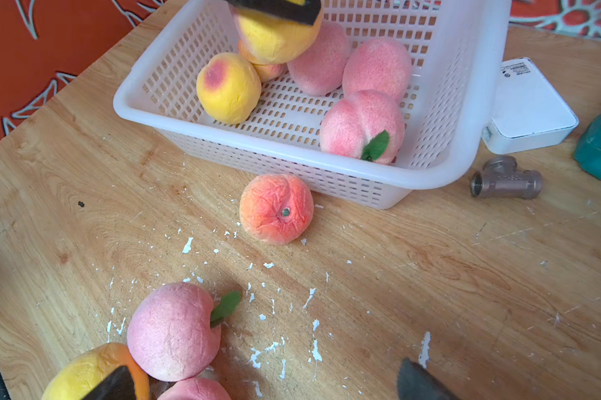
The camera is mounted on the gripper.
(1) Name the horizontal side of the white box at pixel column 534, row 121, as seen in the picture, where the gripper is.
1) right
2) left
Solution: 2)
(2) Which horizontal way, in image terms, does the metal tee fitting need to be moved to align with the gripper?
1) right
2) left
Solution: 2)
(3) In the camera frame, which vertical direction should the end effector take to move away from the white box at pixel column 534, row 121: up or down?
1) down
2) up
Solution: 1)
